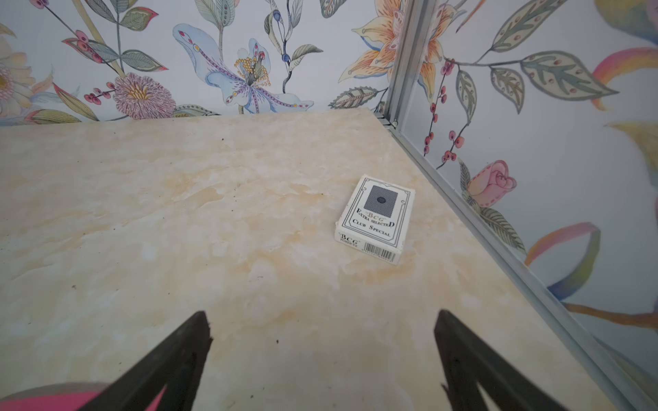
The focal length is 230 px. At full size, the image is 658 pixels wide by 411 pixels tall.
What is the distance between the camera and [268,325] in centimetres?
17.8

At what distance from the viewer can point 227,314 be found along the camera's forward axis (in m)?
0.183

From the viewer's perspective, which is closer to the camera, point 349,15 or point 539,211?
point 539,211

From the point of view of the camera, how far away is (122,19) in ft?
1.076

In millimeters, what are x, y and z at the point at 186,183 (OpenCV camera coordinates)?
(-171, -16, 292)

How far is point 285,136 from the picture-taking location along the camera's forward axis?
39.1 cm

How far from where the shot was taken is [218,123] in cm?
41.4

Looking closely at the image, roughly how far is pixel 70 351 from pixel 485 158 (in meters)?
0.463

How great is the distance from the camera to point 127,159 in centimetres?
32.1

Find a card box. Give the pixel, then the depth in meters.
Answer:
(376, 217), 0.238 meters

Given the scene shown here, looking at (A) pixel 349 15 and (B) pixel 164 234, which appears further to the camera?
(A) pixel 349 15

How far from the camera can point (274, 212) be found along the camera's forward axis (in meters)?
0.264

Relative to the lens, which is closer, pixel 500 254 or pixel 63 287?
pixel 63 287

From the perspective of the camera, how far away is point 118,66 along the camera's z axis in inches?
14.14

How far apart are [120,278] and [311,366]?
176 millimetres

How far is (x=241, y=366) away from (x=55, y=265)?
0.634 feet

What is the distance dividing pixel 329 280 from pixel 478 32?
0.367 metres

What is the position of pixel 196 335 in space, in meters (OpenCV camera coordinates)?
(-0.048, 0.049, 0.088)
